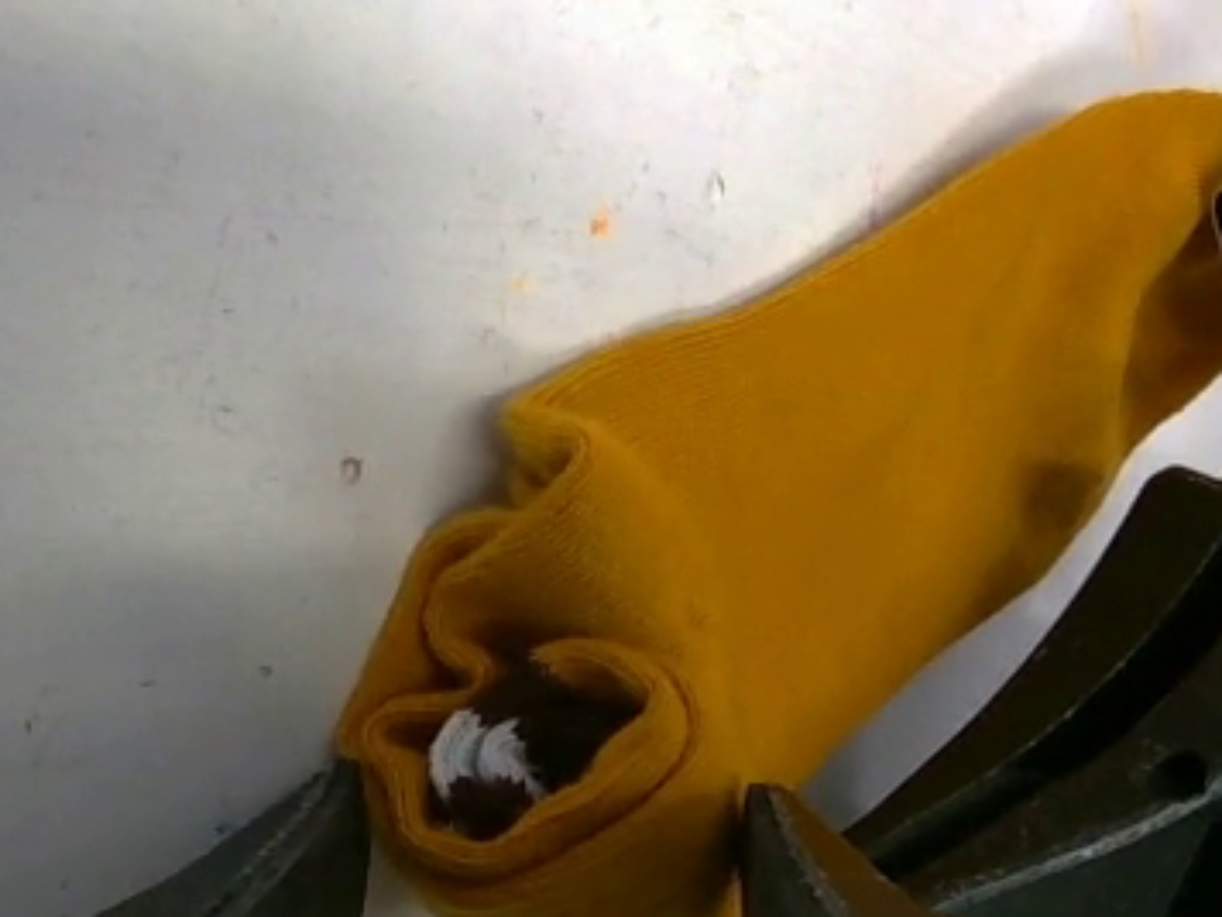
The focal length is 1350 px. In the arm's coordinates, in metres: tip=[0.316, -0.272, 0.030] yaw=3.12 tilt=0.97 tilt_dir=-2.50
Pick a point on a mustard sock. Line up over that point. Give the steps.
Mustard sock: at (770, 499)
Going straight down, the gripper lands at: (549, 807)
Error right in the image ≈ 0.058 m
Error up in the image ≈ 0.023 m
Image right, in the arm's axes = (cos(yaw), sin(yaw)) = (cos(3.12), sin(3.12)) = (-1.000, 0.022)
Image up, in the arm's axes = (-sin(yaw), cos(yaw)) = (-0.022, -1.000)
Move = error right × image right + error up × image up = 0.058 × (-1.000, 0.022) + 0.023 × (-0.022, -1.000) = (-0.059, -0.022) m
Goal = tip + move = (0.316, -0.272) + (-0.059, -0.022) = (0.257, -0.294) m
Length of the move = √((-0.059)² + (-0.022)²) = 0.063 m
Lined up before the move (within 0.02 m)? 0.063 ≥ 0.02, so no
